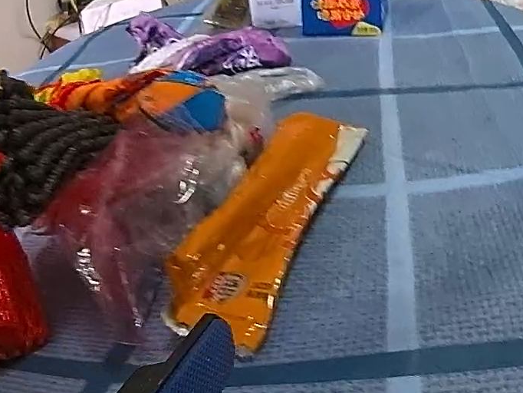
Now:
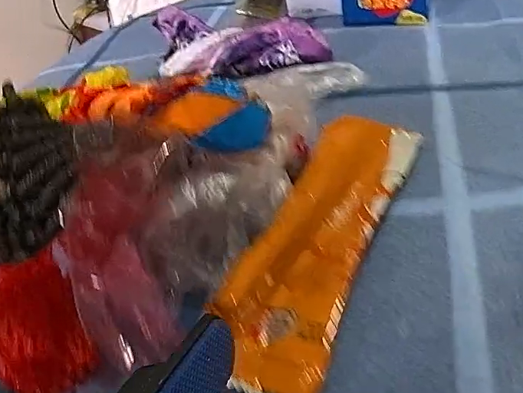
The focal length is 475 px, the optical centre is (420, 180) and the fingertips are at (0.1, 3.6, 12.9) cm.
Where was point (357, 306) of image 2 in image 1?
[299, 271]
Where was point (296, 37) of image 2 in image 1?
[258, 44]
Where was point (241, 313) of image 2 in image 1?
[195, 276]
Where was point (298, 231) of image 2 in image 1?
[250, 207]
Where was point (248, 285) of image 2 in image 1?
[203, 249]
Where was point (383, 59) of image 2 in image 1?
[338, 65]
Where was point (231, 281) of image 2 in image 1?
[187, 247]
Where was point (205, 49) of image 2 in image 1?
[173, 54]
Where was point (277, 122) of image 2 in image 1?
[235, 112]
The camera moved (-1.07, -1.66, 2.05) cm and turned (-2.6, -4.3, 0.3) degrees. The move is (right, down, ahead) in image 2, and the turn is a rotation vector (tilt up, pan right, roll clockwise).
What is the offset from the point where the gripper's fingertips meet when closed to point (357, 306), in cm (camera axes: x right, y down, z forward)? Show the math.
In image 1: (299, 271)
Lens distortion: small
Corrected for the turn = (299, 271) rotated by (2.6, 4.3, -0.3) degrees = (337, 248)
Disparity in y = 248 - 306 = -58 px
Pixels from centre = 248 - 180 = 68 px
Depth = (focal length × move down - pixels from centre × move ahead) / disparity = (475 × (-1.66) - 68 × 2.05) / (-58) = (-788.5 - 139.4) / (-58) = -927.9 / (-58) = 16.0 cm
Right of the camera = (x - centre x) × depth / focal length = (357 - 420) × 16.0 / 475 = -2.1 cm
Down from the camera = (y - centre y) × depth / focal length = (306 - 180) × 16.0 / 475 = 4.2 cm
From the fingertips = (right, down, depth) - fingertips = (-2.1, 4.2, 16.0) - (0.1, 3.6, 12.9) = (-2.2, 0.6, 3.1) cm
Between the fingers? no
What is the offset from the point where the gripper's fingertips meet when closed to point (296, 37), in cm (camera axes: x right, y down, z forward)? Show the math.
In image 1: (258, 44)
Lens distortion: too large to triangulate
Estimated depth ≈ 29.7 cm
Right of the camera ≈ -8.2 cm
Down from the camera ≈ -9.4 cm
From the fingertips = (right, down, depth) - fingertips = (-8.2, -9.4, 29.7) - (0.1, 3.6, 12.9) = (-8.3, -13.0, 16.8) cm
Between the fingers? no
